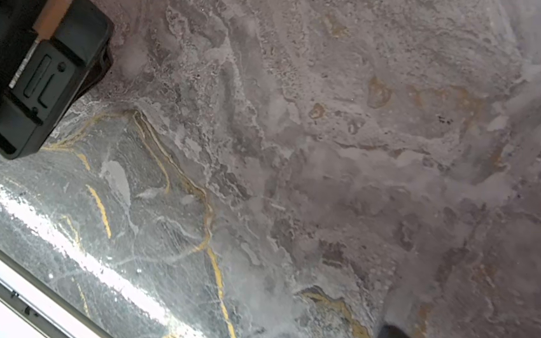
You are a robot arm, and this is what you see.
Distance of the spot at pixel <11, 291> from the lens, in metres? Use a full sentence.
Relative to the camera, the spot at pixel <11, 291> sits at a depth of 0.238 m.

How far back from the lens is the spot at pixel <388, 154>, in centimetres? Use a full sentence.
The depth of the spot at pixel <388, 154> is 26.2 cm.

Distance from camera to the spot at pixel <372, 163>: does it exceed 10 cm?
Yes

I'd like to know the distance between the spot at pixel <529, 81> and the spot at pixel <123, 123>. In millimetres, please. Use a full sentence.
Taking depth into account, the spot at pixel <529, 81> and the spot at pixel <123, 123> are 222 mm apart.

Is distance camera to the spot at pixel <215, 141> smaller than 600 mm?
Yes

